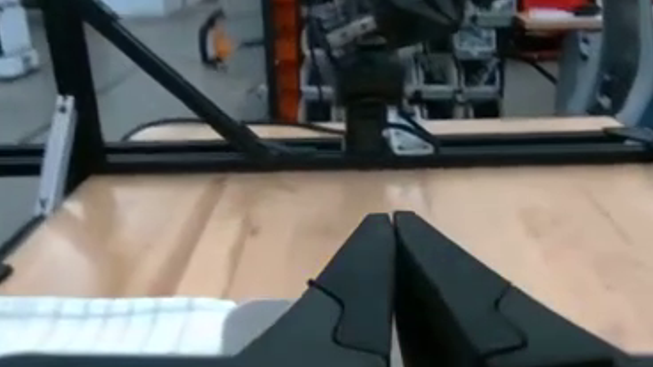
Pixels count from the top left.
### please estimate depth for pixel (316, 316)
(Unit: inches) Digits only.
2.6

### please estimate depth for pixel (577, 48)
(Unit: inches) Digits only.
94.1

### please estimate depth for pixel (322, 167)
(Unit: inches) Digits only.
27.7

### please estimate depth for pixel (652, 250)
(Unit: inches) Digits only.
20.8

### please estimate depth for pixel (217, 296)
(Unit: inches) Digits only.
19.1

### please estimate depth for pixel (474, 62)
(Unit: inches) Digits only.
84.8

